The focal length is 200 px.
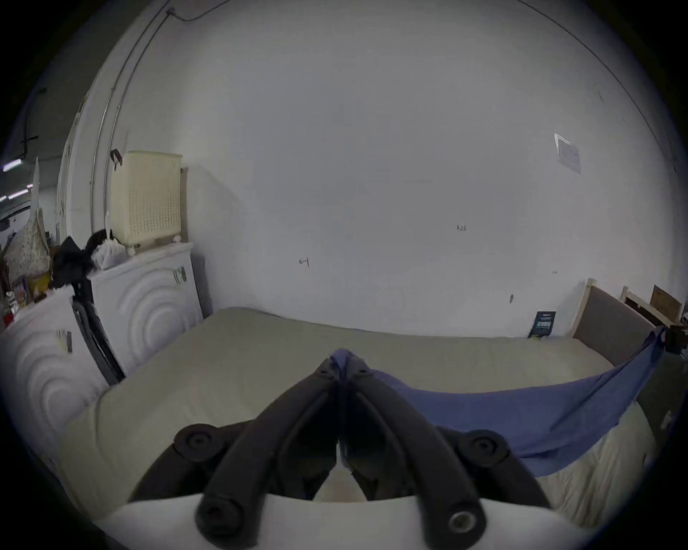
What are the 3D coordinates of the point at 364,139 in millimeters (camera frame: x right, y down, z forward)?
(80, -531, 677)

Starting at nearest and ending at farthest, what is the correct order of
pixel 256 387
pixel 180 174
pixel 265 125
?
1. pixel 256 387
2. pixel 265 125
3. pixel 180 174

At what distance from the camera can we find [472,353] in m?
0.668

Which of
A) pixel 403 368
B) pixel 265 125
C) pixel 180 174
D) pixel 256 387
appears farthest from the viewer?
pixel 180 174

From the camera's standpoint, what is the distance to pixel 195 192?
2.862ft

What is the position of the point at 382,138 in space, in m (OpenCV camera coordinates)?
(0.146, -0.532, 0.663)

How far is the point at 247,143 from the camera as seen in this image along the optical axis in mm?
754

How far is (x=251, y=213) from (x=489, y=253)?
106.2 centimetres

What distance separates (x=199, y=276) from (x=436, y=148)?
1.379 meters

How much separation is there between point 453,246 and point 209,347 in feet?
3.338

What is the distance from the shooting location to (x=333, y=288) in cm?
88.0

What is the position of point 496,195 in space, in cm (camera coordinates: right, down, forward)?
(61.9, -32.6, 63.3)

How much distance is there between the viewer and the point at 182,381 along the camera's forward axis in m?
0.436

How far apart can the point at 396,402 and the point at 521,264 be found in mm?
993

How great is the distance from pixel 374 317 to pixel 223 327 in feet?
2.177

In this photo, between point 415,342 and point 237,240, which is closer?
point 415,342

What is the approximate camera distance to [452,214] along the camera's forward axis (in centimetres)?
69.9

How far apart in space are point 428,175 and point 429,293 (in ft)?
1.570

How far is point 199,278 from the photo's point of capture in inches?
40.51

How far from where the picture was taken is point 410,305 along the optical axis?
2.746 ft

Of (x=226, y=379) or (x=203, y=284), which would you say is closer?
(x=226, y=379)

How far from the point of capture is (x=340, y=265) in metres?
0.845

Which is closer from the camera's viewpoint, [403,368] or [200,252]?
[403,368]
